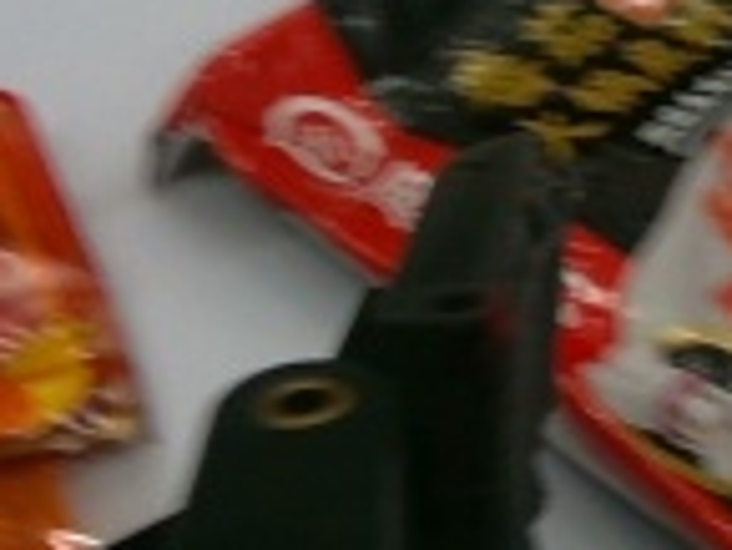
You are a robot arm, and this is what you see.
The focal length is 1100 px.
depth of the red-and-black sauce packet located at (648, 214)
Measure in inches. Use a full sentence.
The distance from the camera to the red-and-black sauce packet located at (648, 214) is 9 inches.
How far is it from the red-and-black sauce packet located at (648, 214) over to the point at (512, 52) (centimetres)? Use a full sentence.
The direct distance between the red-and-black sauce packet located at (648, 214) and the point at (512, 52) works out to 7 centimetres.
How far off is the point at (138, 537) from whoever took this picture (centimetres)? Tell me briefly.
The point at (138, 537) is at a depth of 8 centimetres.
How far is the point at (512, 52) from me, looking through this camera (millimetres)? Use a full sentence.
Measured from the camera, the point at (512, 52) is 280 millimetres away.
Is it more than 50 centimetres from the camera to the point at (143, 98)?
no
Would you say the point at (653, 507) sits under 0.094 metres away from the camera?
no
